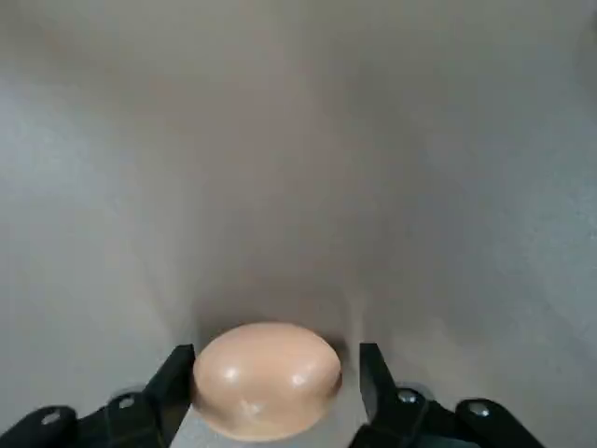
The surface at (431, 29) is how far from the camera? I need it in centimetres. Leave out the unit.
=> 17.5
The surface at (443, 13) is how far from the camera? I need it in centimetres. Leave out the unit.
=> 17.6
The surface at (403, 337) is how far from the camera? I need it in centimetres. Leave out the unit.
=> 15.7
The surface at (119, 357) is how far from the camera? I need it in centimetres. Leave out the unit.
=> 16.3
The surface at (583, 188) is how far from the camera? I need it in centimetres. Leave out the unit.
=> 16.2
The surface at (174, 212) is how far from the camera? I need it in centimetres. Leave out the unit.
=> 17.0
